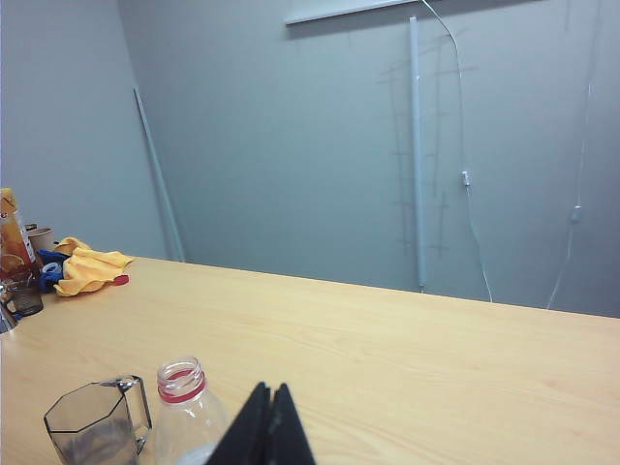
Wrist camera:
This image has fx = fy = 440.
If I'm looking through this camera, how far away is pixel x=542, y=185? 1.74 meters
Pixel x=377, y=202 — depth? 2.10 meters
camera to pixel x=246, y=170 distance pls 2.37 meters
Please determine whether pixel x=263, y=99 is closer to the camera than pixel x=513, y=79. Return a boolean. False
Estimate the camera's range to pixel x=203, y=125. 2.41 meters
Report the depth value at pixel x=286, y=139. 2.21 meters
